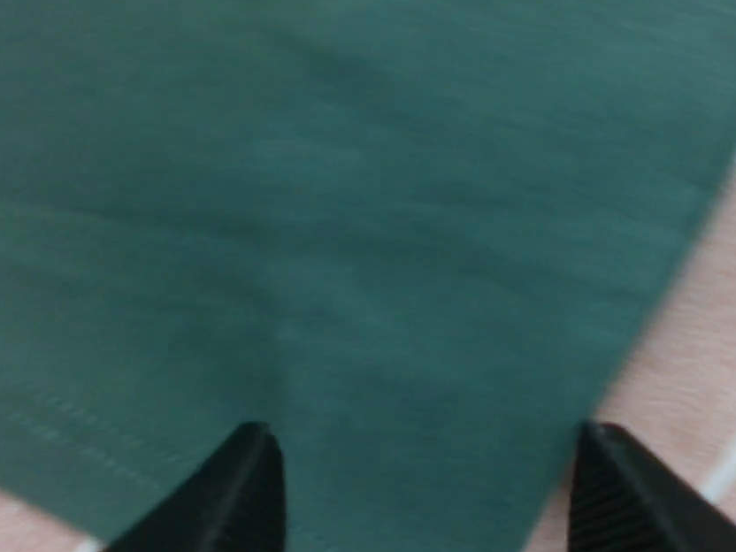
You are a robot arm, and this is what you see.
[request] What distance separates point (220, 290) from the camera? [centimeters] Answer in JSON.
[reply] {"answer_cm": 12.9}
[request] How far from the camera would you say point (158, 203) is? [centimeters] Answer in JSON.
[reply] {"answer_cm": 12.9}
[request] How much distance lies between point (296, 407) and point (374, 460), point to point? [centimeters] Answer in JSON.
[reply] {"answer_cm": 1.6}
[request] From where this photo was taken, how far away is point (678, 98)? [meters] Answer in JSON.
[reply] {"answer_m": 0.110}
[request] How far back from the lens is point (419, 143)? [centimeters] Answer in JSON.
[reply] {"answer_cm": 11.8}
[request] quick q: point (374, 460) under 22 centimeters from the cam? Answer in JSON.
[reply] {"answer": true}
